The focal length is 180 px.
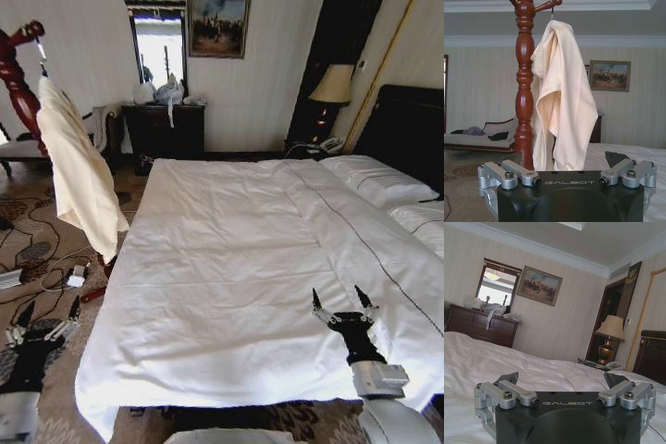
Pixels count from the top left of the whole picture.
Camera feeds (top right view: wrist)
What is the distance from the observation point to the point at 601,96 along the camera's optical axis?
12.436 feet

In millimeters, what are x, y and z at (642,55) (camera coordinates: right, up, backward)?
(1800, 1129, -3723)

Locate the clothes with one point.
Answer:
(563, 102)

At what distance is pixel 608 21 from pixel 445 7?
2756 mm

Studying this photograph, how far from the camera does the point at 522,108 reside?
2.508 feet

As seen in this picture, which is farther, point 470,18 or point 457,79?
point 457,79

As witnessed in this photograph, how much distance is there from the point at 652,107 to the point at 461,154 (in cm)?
397.0

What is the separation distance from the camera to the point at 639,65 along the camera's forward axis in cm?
372.9

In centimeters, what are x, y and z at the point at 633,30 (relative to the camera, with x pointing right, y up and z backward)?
(150.1, 153.6, -347.1)

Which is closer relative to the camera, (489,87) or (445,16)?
(445,16)

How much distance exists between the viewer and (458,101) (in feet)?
13.293

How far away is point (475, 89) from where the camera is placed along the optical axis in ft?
13.194

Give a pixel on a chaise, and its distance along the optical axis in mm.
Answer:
(470, 138), 3294 mm

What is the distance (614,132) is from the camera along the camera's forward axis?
3.766 m

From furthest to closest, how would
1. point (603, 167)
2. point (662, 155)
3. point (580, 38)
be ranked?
point (580, 38) > point (662, 155) > point (603, 167)

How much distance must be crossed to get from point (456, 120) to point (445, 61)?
54.42 inches

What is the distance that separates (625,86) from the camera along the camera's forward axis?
3.740 meters

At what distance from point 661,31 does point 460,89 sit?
4310mm

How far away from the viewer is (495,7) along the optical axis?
9.712ft

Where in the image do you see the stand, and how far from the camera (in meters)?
(525, 92), 0.769 meters
